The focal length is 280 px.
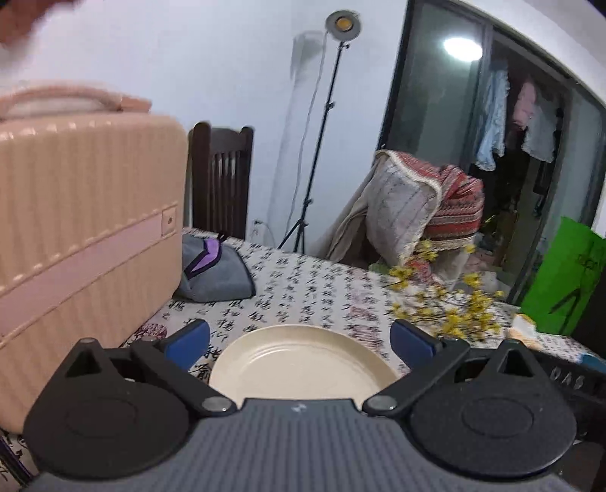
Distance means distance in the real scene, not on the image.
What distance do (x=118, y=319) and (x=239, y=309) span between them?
0.176 meters

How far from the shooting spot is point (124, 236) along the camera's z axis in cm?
22.0

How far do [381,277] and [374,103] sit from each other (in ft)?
4.623

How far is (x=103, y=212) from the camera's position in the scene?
0.185m

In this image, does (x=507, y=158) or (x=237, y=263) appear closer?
(x=237, y=263)

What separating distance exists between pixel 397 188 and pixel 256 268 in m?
0.644

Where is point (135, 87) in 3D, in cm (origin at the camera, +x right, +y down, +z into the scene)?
(-28.2, -28.0, 36.1)

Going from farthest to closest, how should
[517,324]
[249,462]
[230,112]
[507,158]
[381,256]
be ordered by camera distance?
1. [507,158]
2. [381,256]
3. [230,112]
4. [517,324]
5. [249,462]

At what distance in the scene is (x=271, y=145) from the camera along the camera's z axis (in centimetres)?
142.7

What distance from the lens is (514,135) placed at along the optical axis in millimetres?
2096

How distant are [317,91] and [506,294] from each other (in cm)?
274.7

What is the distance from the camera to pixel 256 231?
1.546m

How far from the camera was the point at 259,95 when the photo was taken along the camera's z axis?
100.3 centimetres

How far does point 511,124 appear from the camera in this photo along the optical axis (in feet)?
6.310

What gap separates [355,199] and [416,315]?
29.65 inches

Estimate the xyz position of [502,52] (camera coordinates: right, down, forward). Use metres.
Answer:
(1.834, -1.810, 1.575)

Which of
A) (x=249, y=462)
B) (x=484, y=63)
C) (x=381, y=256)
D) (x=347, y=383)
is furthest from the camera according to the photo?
(x=484, y=63)

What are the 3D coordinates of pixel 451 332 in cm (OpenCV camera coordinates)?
(22.9, 12.3, 37.6)

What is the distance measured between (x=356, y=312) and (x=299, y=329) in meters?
0.138

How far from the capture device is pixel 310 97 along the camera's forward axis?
4.808ft

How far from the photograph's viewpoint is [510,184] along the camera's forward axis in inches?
118.78

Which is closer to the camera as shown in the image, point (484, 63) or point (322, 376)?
point (322, 376)

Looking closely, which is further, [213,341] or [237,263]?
[237,263]
